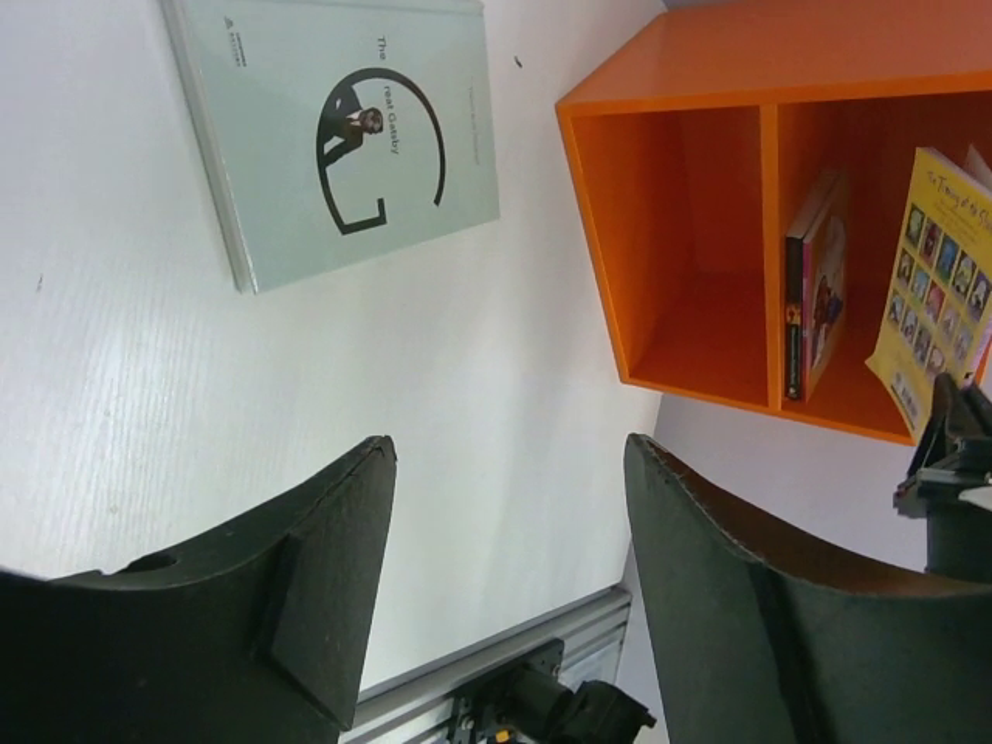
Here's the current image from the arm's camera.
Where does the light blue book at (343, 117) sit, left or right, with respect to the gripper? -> Should be left.
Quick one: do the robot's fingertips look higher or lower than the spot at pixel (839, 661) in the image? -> The robot's fingertips are higher in the image.
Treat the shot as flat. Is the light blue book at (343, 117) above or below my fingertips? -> In the shot, the light blue book at (343, 117) is above the fingertips.
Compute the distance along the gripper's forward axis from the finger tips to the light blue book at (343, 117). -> Close to 0.255 m.
